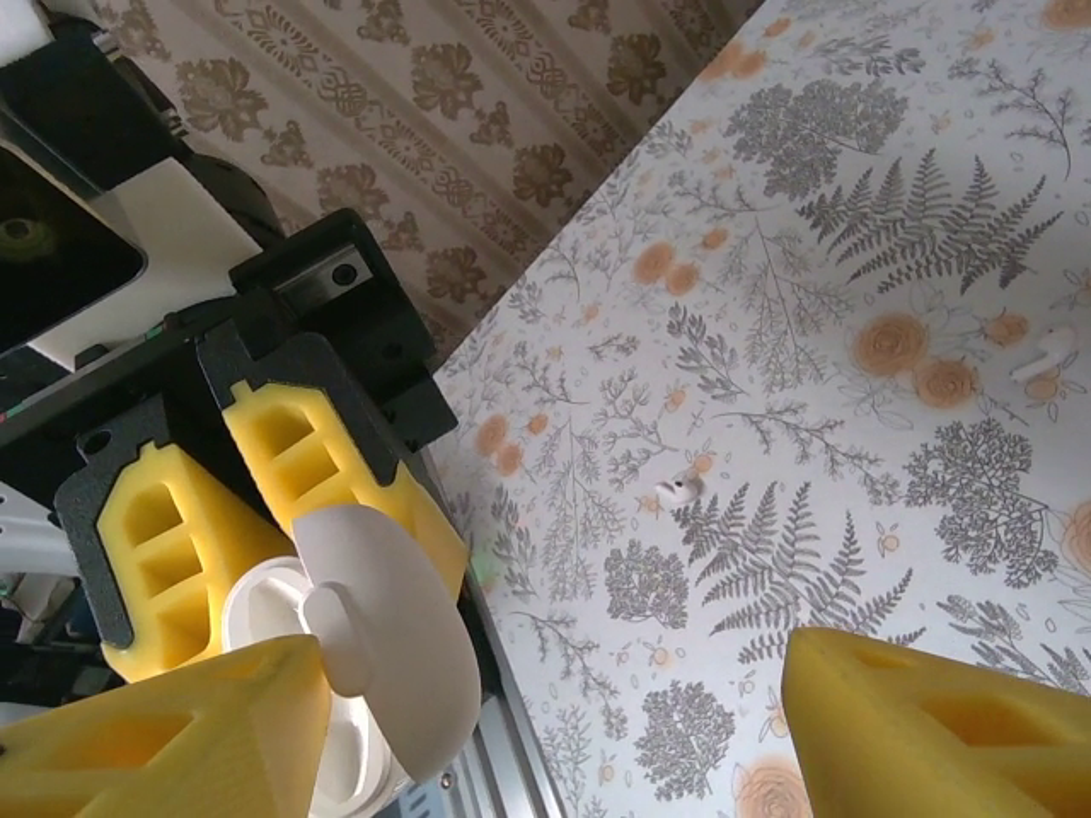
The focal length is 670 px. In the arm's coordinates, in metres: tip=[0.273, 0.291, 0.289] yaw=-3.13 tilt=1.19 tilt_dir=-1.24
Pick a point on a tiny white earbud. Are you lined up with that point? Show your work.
Tiny white earbud: pixel (1059, 341)
Spot straight below the gripper: (989, 806)
Offset right in the image ≈ 0.102 m
Offset up in the image ≈ 0.183 m
Image right, in the arm's axes = (cos(yaw), sin(yaw)) = (cos(-3.13), sin(-3.13)) = (-1.000, -0.012)
Image up, in the arm's axes = (-sin(yaw), cos(yaw)) = (0.012, -1.000)
Move = offset right * image right + offset up * image up = 0.102 * (-1.000, -0.012) + 0.183 * (0.012, -1.000) = (-0.100, -0.184) m
Target = tip + move = (0.273, 0.291) + (-0.100, -0.184) = (0.173, 0.107) m
Distance to move = sqrt((-0.100)^2 + (-0.184)^2) = 0.209 m
Lined up (within 0.02 m)? 0.209 >= 0.02, so no
